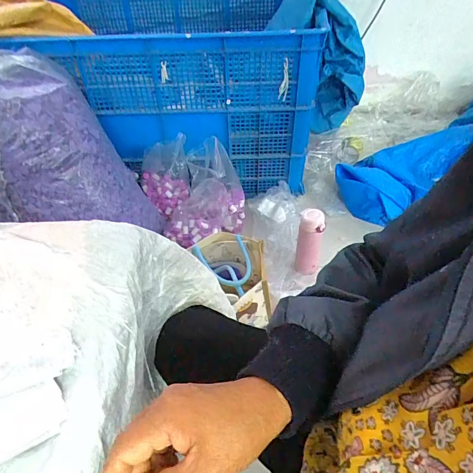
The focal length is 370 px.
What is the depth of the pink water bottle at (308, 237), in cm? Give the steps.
Endpoints: (314, 208), (306, 274)
True size ≈ 18.4 cm
Size in the image = √((314 − 306)² + (274 − 208)²) = 66 px
Depth = focal length × true size / size in the image = 370 × 18.4 / 66 = 103.2 cm
